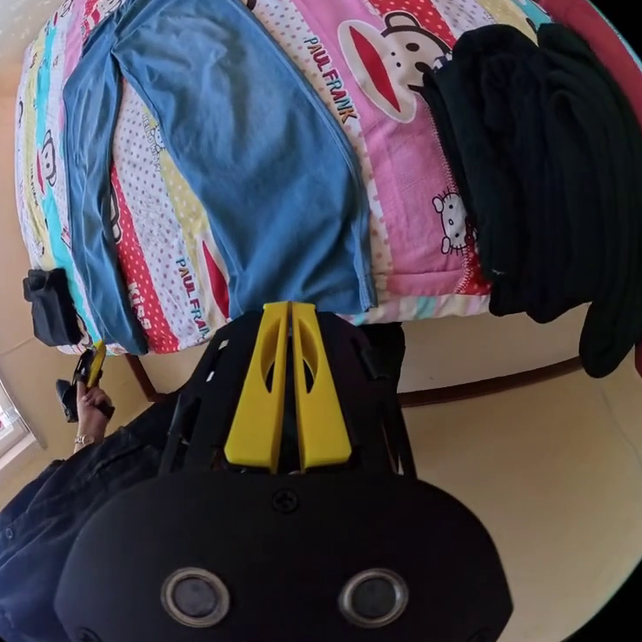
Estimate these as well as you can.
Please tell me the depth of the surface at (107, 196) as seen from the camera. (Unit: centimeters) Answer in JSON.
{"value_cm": 33.2}

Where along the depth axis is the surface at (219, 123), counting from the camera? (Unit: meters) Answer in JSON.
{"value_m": 0.269}

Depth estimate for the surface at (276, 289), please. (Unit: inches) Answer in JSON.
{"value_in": 13.0}

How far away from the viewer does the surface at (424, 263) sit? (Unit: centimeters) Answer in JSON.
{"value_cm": 30.3}

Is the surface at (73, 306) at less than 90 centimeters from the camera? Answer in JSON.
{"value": true}

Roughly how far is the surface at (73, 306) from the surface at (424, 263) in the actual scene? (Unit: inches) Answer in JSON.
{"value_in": 34.6}

